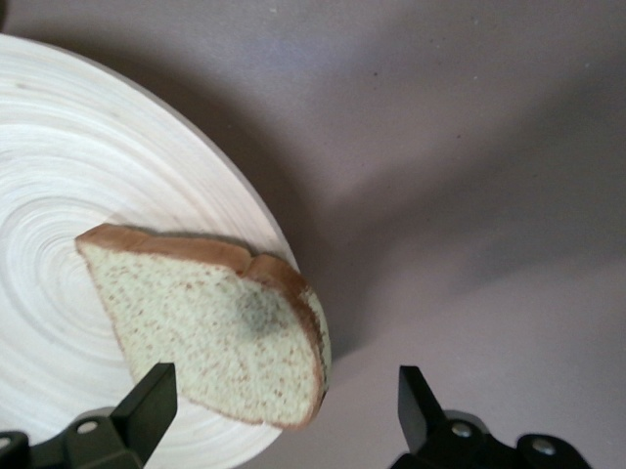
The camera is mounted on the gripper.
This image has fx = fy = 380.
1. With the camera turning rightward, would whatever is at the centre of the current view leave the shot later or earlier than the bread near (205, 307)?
Later.
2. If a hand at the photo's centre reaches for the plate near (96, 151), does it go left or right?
Left.
